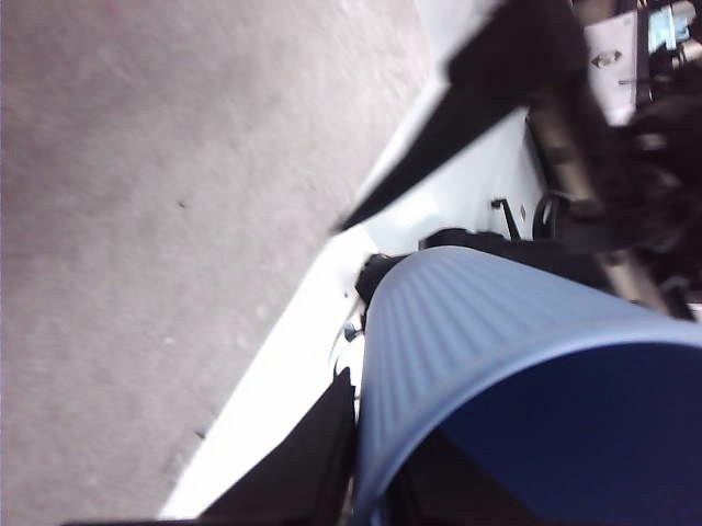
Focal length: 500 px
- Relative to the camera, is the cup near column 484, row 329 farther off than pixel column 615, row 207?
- no
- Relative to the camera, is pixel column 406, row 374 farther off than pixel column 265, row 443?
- no
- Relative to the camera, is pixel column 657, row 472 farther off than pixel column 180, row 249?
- no
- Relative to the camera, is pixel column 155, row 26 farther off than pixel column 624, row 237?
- yes
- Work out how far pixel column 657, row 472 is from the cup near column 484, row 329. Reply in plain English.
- roughly 76 millimetres
